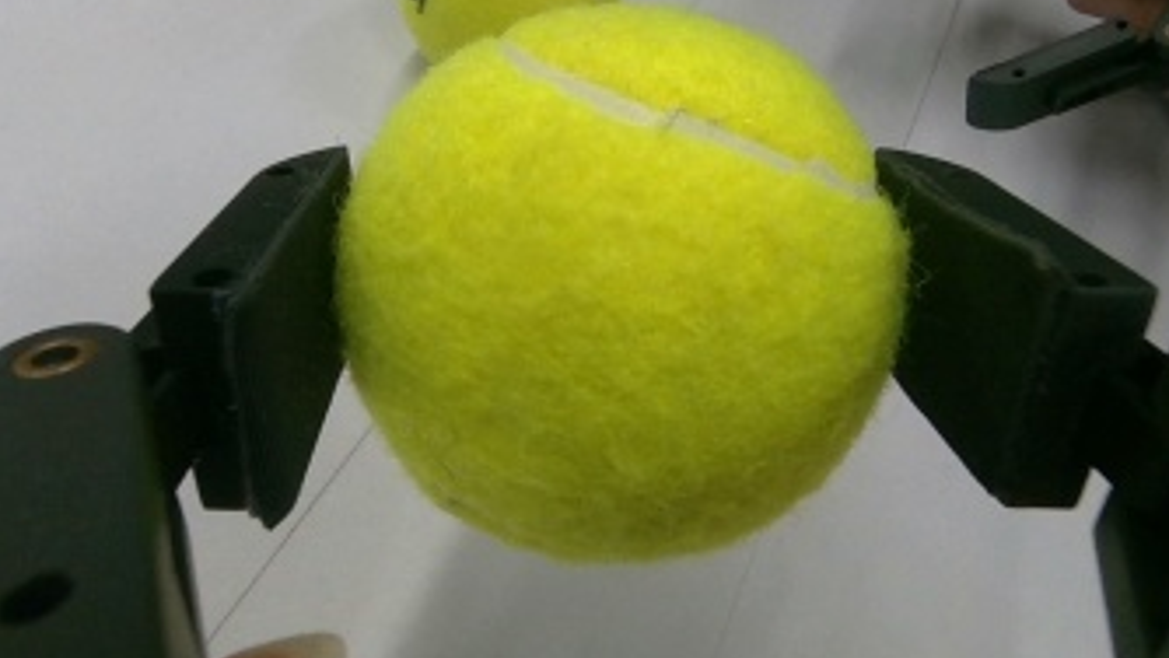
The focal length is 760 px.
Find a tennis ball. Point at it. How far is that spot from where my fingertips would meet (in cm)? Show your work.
Where the fingertips would meet: at (627, 279), depth ≈ 11.2 cm
Tennis ball: at (624, 281), depth ≈ 7.6 cm
Ahead = object depth - fingertip depth = 7.6 - 11.2 = -3.6 cm
Right of the fingertips ≈ -0.3 cm
Down from the fingertips ≈ 0.0 cm
Straight-line distance = √(ahead² + right² + down²) = √((-3.6)² + (-0.3)² + 0.0²) = 3.6 cm
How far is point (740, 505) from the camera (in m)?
0.084
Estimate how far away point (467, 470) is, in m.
0.086
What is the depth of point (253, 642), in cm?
15.0
